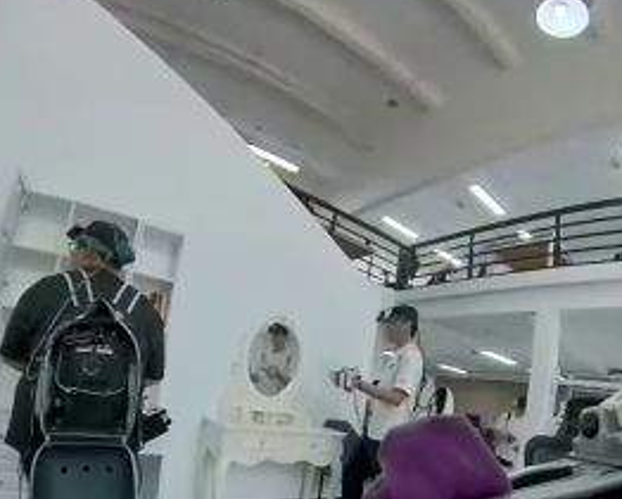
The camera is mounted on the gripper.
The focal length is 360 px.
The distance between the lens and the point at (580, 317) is 3.51 m.
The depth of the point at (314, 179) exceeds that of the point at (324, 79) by 1.54 m.
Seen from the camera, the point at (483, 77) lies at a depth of 5.50 m.
